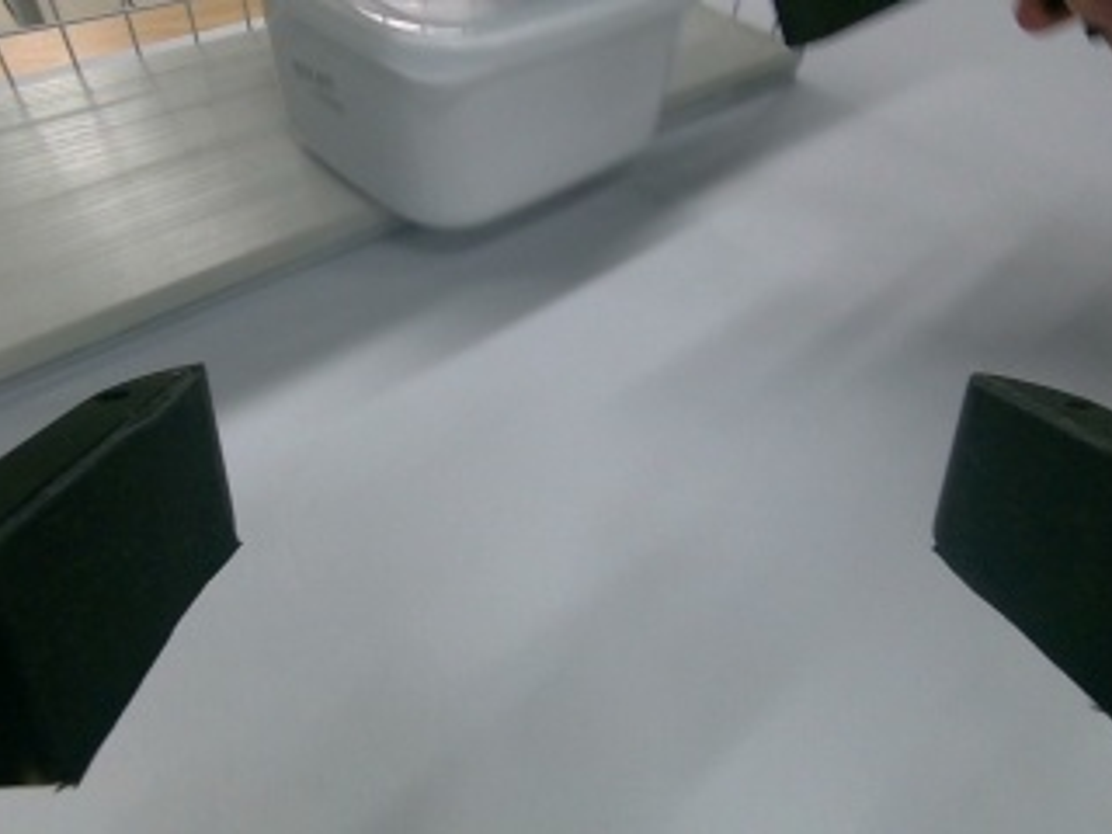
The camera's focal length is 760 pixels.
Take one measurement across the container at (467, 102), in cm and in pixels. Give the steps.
Real size ≈ 12.9 cm
Edges: (290, 114), (658, 114)
Apparent size = 658 - 290 = 368 px
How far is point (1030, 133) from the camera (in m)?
0.357
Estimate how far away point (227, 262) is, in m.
0.230
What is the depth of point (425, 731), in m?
0.156
